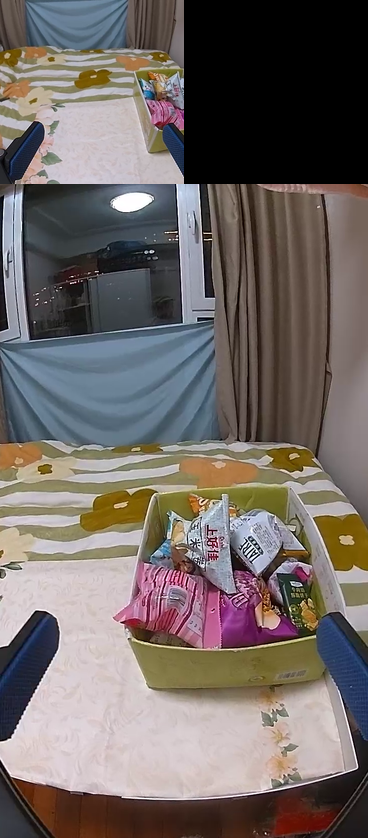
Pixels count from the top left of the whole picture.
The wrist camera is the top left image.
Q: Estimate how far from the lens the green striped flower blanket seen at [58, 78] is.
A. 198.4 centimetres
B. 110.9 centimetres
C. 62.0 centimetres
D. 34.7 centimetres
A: B. 110.9 centimetres
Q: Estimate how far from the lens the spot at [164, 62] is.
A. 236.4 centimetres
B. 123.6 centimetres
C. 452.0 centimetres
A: B. 123.6 centimetres
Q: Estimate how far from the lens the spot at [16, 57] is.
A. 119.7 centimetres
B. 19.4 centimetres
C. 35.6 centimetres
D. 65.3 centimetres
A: A. 119.7 centimetres
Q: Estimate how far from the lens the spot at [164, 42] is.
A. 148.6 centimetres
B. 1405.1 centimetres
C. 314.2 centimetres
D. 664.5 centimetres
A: A. 148.6 centimetres
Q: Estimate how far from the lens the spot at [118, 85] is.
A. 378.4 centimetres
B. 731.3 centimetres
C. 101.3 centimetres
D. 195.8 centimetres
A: C. 101.3 centimetres
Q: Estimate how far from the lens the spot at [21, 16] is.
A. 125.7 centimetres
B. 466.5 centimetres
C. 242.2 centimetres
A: A. 125.7 centimetres
